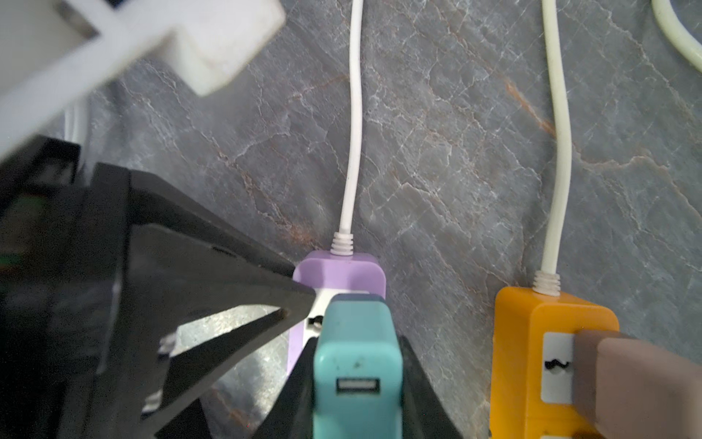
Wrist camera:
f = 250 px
The surface at 152,327 is how far from the camera in centimetres?
=> 6
What is the depth value of the surface at 493,267 in centimetres?
=> 16
Where along the depth axis is the surface at 570,418, counting from the camera in centimetres?
=> 13
Estimate how far from the lens the surface at 147,130 is. (Unit: centimetres)
=> 16
If you stretched a string from the surface at 152,327 straight to the surface at 570,418, how long would it be in centimetres?
=> 19
checking depth order, the surface at 307,154 or the surface at 127,247 nearer the camera?
=> surface at 127,247
What depth does the camera see the surface at 364,115 at in centimetres?
=> 16
